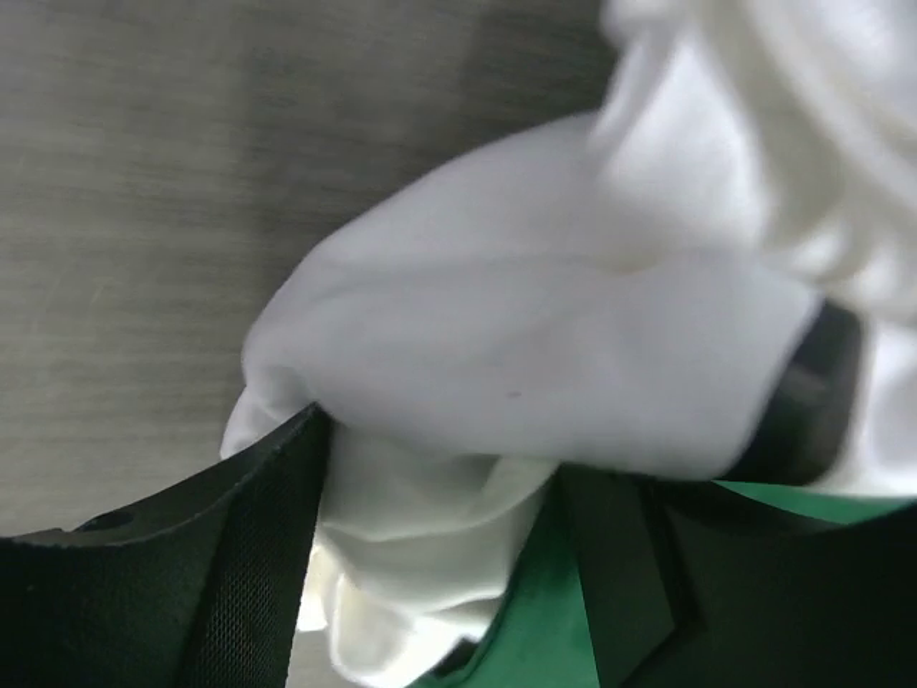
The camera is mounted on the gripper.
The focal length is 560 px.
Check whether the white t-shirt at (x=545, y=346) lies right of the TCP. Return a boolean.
True
